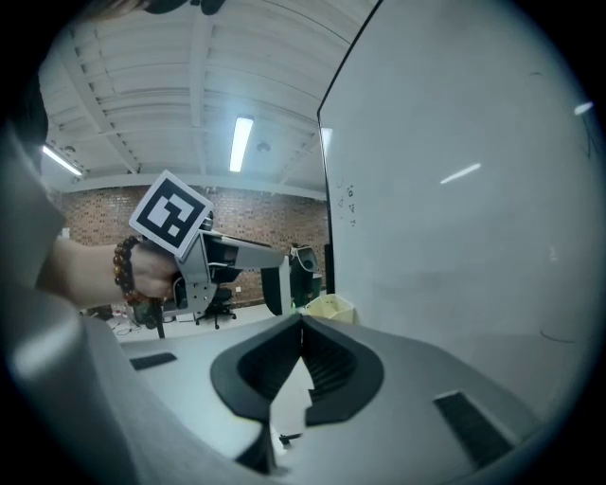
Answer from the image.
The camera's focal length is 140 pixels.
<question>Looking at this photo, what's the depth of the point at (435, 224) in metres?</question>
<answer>0.152m, roughly.</answer>
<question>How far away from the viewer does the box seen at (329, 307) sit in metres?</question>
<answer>That's 0.384m.</answer>
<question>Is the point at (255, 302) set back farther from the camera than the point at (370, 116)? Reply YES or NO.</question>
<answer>YES</answer>
